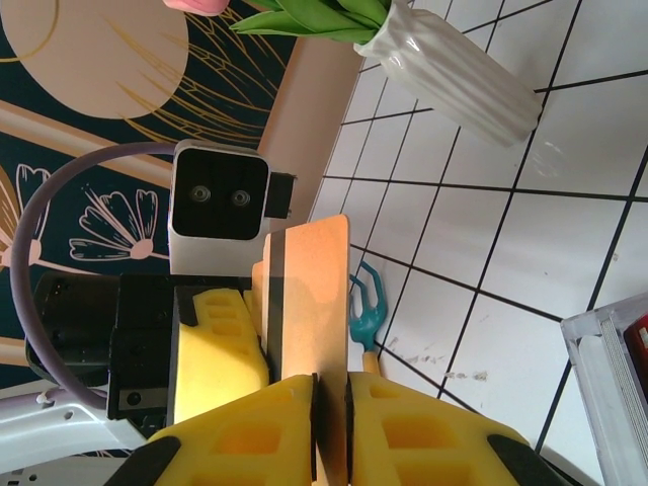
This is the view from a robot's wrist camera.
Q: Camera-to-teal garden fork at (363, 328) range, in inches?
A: 19.3 inches
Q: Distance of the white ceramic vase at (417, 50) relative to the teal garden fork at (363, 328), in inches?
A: 12.3 inches
